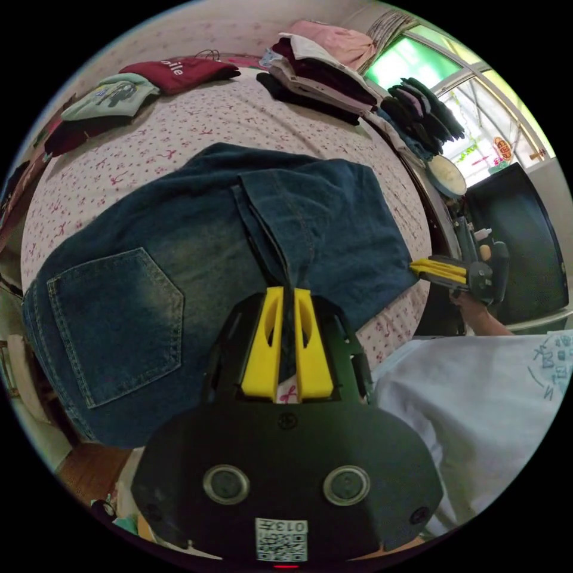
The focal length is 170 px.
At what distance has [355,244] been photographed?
287mm

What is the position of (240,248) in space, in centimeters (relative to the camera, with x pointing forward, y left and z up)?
(21.9, 6.6, 5.8)

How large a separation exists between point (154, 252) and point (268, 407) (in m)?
0.22

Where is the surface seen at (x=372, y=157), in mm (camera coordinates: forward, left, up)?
(468, -317, 507)

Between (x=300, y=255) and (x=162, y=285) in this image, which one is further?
(x=300, y=255)

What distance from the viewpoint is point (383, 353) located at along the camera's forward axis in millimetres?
300

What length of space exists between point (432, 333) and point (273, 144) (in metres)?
1.27

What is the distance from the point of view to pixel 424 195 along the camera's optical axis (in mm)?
609

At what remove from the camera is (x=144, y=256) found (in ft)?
0.54

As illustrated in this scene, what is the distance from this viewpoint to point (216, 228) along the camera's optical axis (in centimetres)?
20.9

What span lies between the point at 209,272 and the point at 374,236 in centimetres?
31.4

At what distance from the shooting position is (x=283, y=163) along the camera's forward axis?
259 millimetres

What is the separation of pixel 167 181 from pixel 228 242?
0.14m

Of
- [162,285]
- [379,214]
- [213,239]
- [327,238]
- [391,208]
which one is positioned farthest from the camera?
[391,208]

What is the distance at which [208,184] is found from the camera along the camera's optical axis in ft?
0.67

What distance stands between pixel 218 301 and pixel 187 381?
10.6cm

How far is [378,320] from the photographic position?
0.31 meters

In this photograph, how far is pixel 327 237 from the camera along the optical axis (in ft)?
0.87

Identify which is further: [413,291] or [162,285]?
[413,291]

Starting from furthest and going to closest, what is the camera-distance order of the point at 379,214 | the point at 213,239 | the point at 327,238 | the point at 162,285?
the point at 379,214, the point at 327,238, the point at 213,239, the point at 162,285

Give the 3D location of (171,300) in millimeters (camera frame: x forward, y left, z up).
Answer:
(172, 140, -11)

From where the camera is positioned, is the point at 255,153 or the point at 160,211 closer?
the point at 160,211

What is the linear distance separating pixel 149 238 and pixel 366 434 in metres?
0.27
